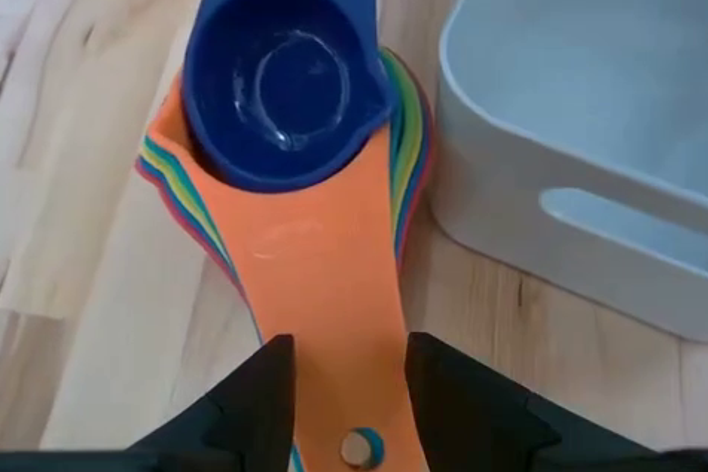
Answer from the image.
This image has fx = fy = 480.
<question>How far is the dark blue cup at [286, 88] displaced vertically from the end effector's aim, in the end effector frame in cm? Just the number. Count down as positive.</question>
<answer>-5.7</answer>
<question>What lateral offset do the fingertips have to make up to be aligned with the dark blue cup at [286, 88] in cm? Just the number. Use signs: + is right.</question>
<answer>-1.5</answer>
<question>If the end effector travels 3 cm straight along where it's pointed, does it stop short of the dark blue cup at [286, 88]? (yes/no)</question>
<answer>yes</answer>
